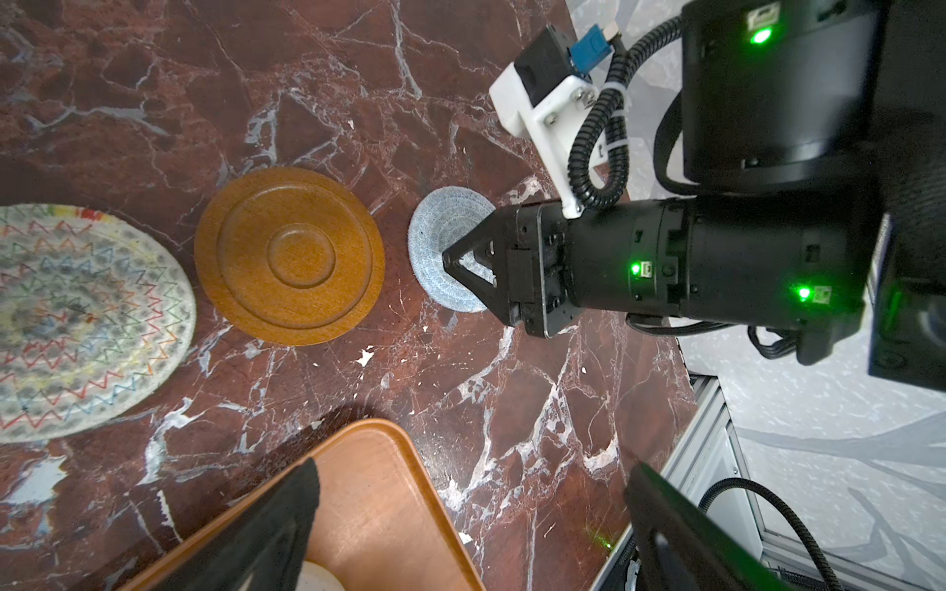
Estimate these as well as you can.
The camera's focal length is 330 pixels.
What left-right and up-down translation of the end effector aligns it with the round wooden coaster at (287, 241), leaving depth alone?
left by 0.117 metres, then up by 0.020 metres

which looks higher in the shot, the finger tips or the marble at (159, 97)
the marble at (159, 97)

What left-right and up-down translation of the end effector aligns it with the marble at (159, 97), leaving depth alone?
left by 0.179 metres, then up by 0.097 metres

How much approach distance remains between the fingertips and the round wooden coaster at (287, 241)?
0.148 metres

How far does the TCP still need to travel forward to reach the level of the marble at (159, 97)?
0.162 metres

